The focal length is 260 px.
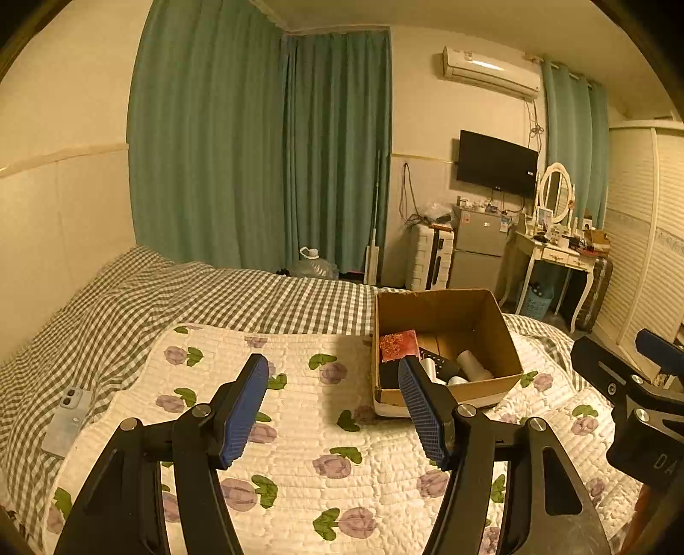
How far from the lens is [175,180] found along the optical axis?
1.058m

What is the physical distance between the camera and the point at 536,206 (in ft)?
5.261

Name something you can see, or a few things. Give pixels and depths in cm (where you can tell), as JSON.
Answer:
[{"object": "checked bedspread", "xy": [180, 299], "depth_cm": 54.8}, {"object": "clear case", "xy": [69, 421]}]

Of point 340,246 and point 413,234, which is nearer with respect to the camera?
point 413,234

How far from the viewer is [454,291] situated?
1.438ft

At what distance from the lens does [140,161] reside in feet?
2.646

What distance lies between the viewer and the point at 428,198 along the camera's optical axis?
197.4 centimetres

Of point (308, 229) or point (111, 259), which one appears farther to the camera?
point (308, 229)

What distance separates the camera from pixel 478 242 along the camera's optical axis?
1.655m

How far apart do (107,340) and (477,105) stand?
8.470ft

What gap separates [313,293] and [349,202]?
5.802 feet

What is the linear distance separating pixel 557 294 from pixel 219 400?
2790mm

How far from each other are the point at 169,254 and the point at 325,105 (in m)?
1.816

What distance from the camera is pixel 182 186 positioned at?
111.1 cm

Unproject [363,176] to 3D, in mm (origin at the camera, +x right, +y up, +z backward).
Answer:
(268, 1002, -2102)

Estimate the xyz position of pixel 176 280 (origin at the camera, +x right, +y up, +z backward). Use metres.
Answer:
(-0.429, 0.032, -0.635)

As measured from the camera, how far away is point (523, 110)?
1.383 m

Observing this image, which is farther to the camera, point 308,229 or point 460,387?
point 308,229
